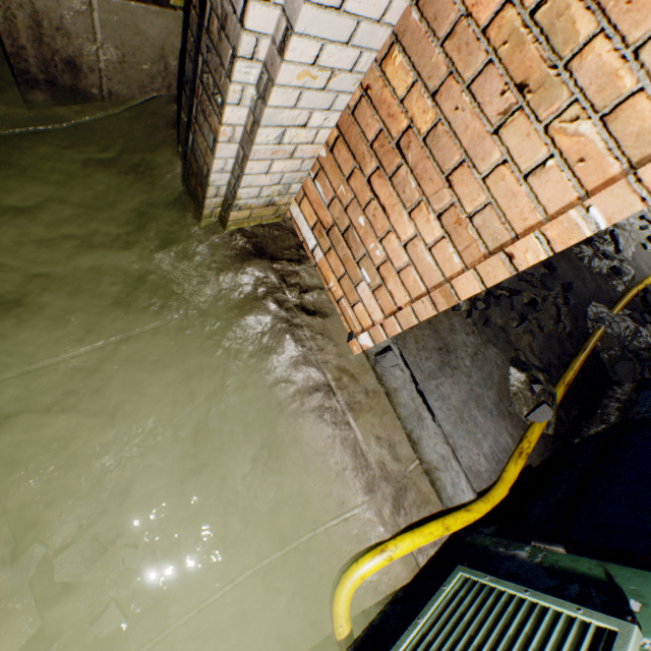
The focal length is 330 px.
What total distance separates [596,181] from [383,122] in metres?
0.75

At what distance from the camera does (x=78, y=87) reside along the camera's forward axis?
5.33 feet

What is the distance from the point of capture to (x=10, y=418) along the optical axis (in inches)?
53.6

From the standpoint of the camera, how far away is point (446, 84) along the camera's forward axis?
103 cm

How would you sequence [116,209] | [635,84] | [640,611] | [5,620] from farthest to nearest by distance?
[116,209] > [5,620] > [640,611] > [635,84]

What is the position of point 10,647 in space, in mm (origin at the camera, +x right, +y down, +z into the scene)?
(-1199, 1226, 1239)

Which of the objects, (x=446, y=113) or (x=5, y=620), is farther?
(x=5, y=620)

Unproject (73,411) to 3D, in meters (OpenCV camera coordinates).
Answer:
(-1.12, 0.38, 1.45)

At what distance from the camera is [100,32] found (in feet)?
4.80

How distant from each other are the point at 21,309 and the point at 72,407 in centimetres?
51

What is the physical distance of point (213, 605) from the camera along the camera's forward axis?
1417 mm

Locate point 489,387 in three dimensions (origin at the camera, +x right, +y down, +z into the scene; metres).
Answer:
(1.15, 0.43, 2.27)

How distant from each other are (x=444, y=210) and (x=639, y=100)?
53cm

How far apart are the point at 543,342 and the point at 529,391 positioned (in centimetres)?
66

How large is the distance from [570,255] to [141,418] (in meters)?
4.30

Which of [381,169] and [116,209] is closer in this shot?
[381,169]

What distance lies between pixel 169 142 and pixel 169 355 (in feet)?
3.94

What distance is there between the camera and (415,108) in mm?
1136

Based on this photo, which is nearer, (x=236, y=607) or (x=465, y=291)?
(x=465, y=291)

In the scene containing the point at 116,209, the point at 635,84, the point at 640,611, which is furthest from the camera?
the point at 116,209

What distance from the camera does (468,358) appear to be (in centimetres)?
228

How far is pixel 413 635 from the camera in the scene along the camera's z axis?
122 centimetres

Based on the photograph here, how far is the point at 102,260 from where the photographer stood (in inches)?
65.9
